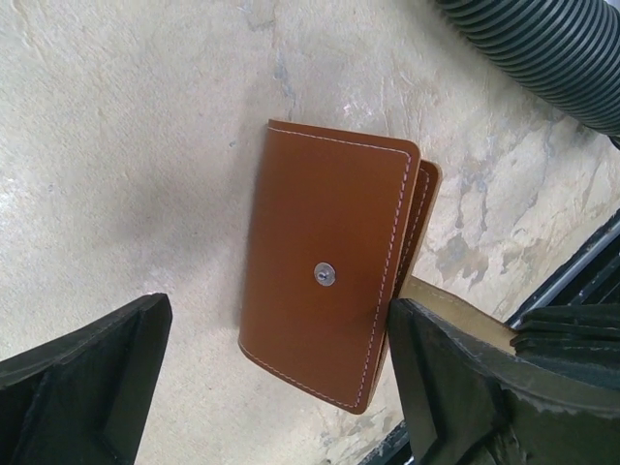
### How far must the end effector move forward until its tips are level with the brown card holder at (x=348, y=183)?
around 31 millimeters

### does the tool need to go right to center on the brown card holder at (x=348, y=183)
yes

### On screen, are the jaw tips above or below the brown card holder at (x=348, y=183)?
below

